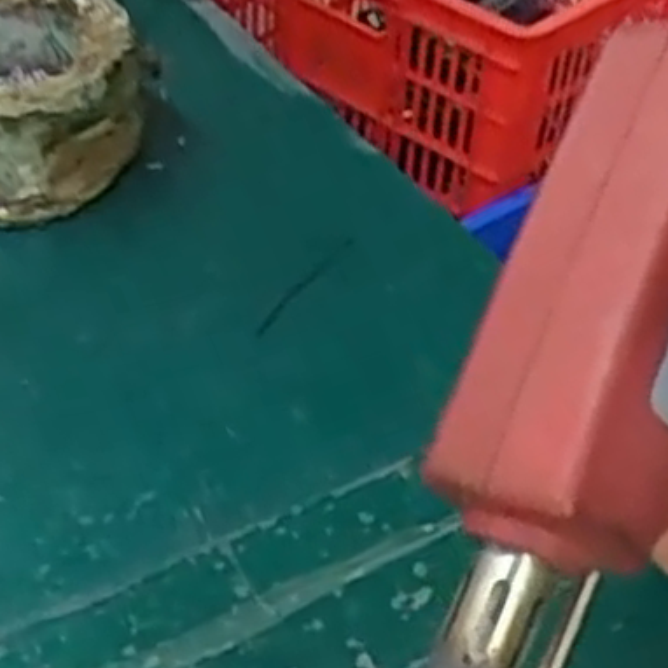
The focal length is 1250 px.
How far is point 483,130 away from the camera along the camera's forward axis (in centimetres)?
119.2

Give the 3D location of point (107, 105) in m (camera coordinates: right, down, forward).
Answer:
(-0.066, -0.066, 0.365)

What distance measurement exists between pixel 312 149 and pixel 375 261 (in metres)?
0.059

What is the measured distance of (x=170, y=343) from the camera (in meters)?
0.337

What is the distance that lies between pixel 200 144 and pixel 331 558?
0.549ft

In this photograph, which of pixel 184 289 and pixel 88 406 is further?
pixel 184 289

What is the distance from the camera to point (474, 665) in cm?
16.9

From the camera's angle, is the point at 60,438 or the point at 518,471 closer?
the point at 518,471

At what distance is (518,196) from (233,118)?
88.5cm

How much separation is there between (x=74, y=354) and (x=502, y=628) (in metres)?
0.188

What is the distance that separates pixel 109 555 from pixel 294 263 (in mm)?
114

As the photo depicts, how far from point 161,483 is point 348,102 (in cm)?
106.1

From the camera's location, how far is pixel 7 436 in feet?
1.001

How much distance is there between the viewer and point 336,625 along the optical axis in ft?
0.888

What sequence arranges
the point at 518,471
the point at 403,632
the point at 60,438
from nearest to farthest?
1. the point at 518,471
2. the point at 403,632
3. the point at 60,438

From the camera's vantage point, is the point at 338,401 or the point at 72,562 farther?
the point at 338,401

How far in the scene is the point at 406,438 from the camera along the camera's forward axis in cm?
31.5

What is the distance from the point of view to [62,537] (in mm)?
283

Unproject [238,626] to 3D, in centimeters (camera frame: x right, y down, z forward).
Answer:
(-2.1, 6.4, 26.9)

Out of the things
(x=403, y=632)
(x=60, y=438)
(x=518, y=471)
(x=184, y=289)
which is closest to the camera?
(x=518, y=471)

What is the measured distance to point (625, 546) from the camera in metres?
0.172

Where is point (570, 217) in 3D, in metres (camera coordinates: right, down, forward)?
(0.034, -0.017, 0.182)

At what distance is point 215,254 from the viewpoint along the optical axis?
14.30 inches
